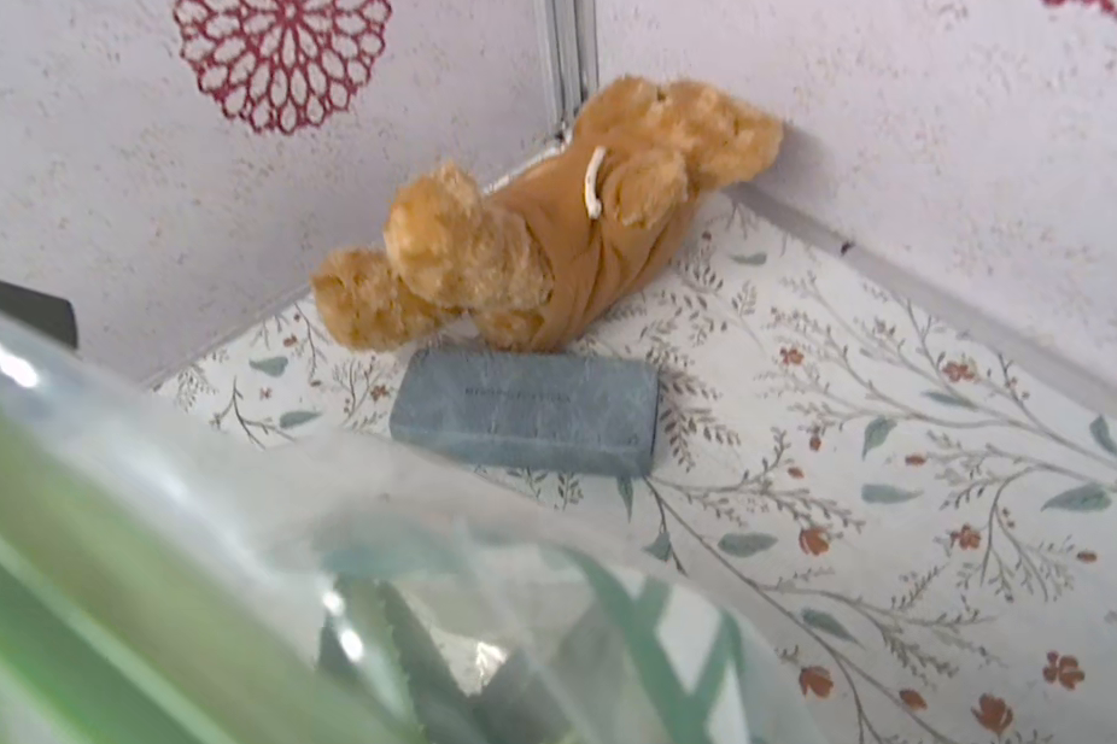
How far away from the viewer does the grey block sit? The distance from the camera to the grey block is 0.495 m.
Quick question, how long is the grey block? End to end, the grey block spans about 0.162 m.
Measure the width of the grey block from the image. The physical width of the grey block comes out to 0.069 m.
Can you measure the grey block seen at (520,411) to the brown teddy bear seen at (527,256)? As the crow flies, the grey block seen at (520,411) to the brown teddy bear seen at (527,256) is 0.088 m.
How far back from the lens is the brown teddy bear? The camera sees the brown teddy bear at a depth of 0.467 m.
